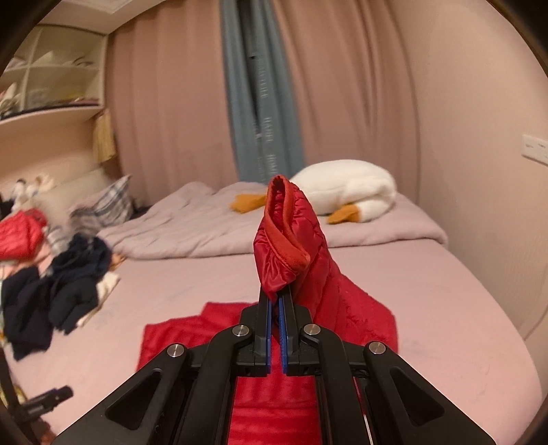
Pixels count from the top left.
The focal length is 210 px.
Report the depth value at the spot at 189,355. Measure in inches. 2.5 inches
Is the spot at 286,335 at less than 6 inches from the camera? Yes
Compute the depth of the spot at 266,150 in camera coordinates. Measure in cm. 134.9 centimeters
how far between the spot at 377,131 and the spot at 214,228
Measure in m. 1.218 meters
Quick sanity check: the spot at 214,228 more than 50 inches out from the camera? No
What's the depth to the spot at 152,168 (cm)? 140.2 centimeters
